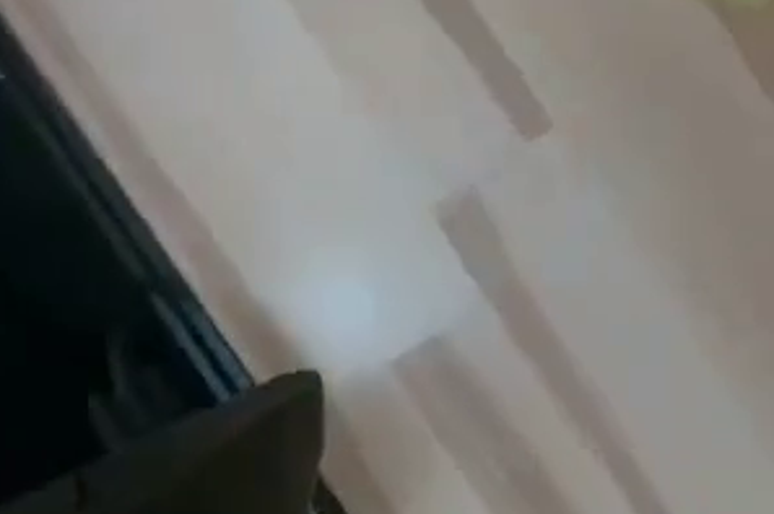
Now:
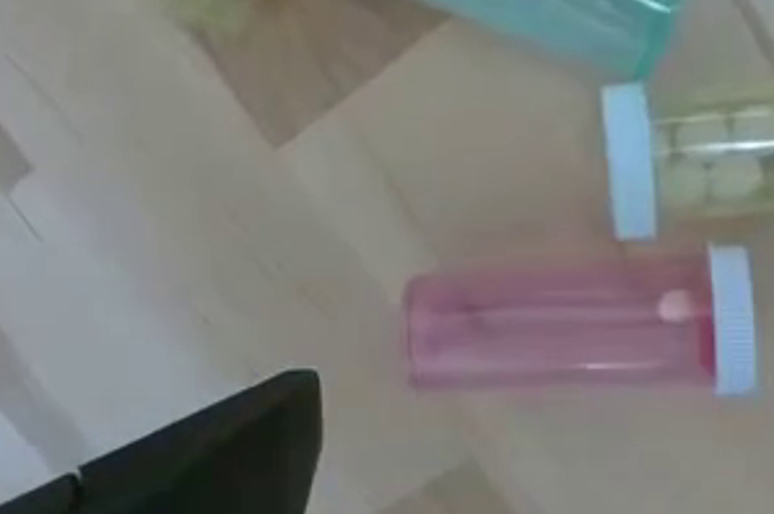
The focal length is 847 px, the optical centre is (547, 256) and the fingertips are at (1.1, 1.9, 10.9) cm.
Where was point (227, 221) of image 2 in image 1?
[727, 185]
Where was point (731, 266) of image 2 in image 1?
out of view
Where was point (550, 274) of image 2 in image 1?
out of view
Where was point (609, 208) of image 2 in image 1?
out of view
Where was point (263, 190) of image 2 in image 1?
[769, 161]
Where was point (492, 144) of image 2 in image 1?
out of view
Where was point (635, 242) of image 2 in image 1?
out of view
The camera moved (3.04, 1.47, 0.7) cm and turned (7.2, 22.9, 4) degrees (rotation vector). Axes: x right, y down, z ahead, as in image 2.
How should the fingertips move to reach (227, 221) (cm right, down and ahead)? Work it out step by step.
Same point in image 1: (727, 185)
Lens distortion: small
Without the rotation = (727, 185) rotated by (-7.2, -22.9, -4) degrees = (382, 293)
Parallax in x = 382 - 227 = 155 px
Pixels from centre = 382 - 547 = -165 px
Depth = (focal length · move right - pixels from centre · move ahead) / parallax = (847 · 3.04 - (-165) · 0.7) / 155 = (2574.88 - (-115.5)) / 155 = 2690.38 / 155 = 17.4 cm
Right of the camera = (x - centre x) · depth / focal length = (227 - 547) · 17.4 / 847 = -6.6 cm
Down from the camera = (y - centre y) · depth / focal length = (221 - 256) · 17.4 / 847 = -0.7 cm
Offset = (right, down, depth) - fingertips = (-6.6, -0.7, 17.4) - (1.1, 1.9, 10.9) = (-7.7, -2.6, 6.5) cm
Between the fingers? no
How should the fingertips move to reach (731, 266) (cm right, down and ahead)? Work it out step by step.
Same point in image 1: out of view, so can't triangulate
Depth by eye ≈ 14.3 cm
Right of the camera = (x - centre x) · depth / focal length = (731 - 547) · 14.3 / 847 = 3.1 cm
Down from the camera = (y - centre y) · depth / focal length = (266 - 256) · 14.3 / 847 = 0.2 cm
Offset = (right, down, depth) - fingertips = (3.1, 0.2, 14.3) - (1.1, 1.9, 10.9) = (2.0, -1.7, 3.4) cm
Between the fingers? no
